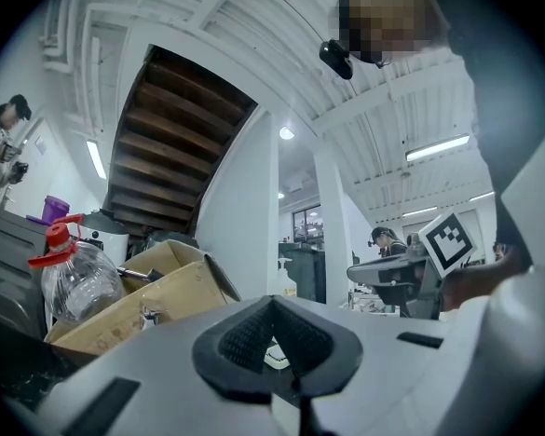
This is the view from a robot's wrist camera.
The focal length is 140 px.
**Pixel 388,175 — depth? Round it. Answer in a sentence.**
The camera is 2.5 m from pixel 388,175.

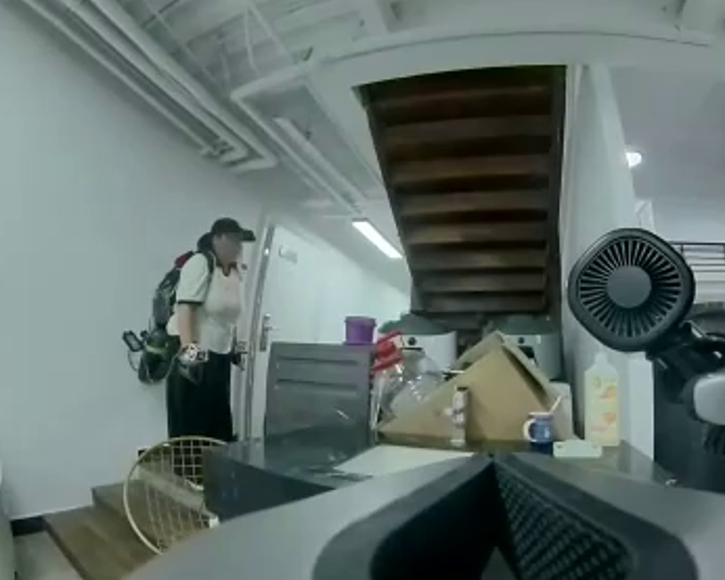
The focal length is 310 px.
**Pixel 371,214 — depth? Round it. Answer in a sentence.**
The camera is 3.7 m from pixel 371,214.

